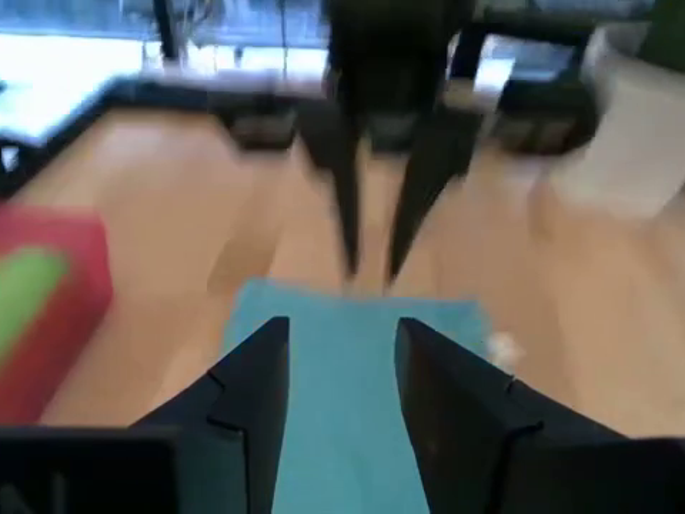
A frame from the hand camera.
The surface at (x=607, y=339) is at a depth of 36.7 centimetres.
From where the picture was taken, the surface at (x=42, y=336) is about 26.7 centimetres away.
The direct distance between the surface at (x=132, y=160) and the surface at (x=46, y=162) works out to 9.5 centimetres.
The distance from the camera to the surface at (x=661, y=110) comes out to 40.5 centimetres.
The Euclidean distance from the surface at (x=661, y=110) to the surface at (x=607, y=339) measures 19.8 centimetres.
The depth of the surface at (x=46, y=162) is 49.7 centimetres.
